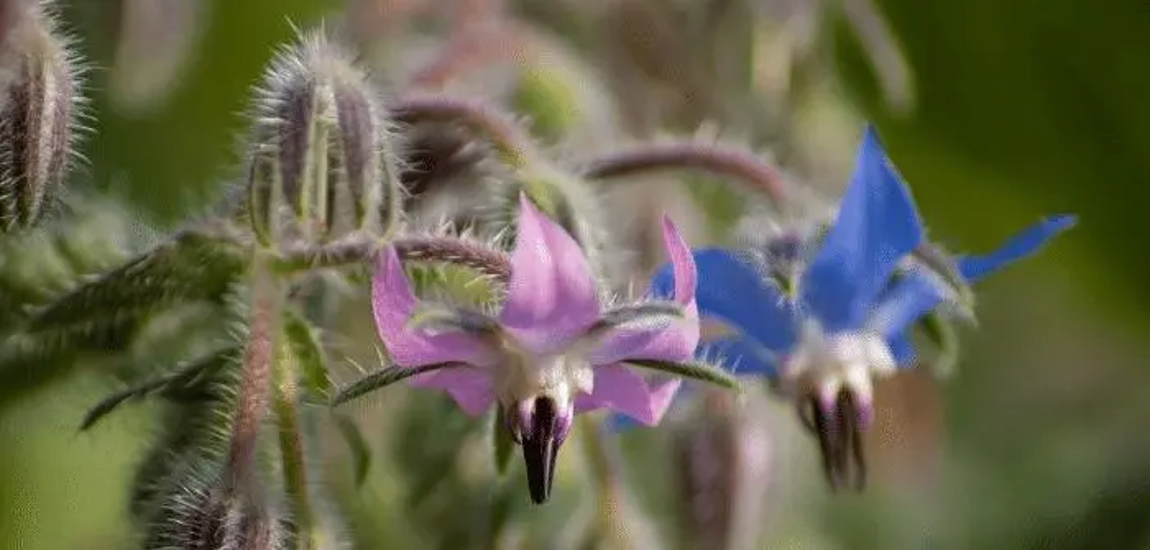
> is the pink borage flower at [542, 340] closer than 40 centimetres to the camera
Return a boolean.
True
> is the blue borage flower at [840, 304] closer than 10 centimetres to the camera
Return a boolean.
False
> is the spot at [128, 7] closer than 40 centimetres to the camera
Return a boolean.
True
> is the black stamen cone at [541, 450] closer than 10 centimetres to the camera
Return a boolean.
False
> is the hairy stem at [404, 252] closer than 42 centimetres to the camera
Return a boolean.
True
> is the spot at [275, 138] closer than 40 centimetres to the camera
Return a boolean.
True
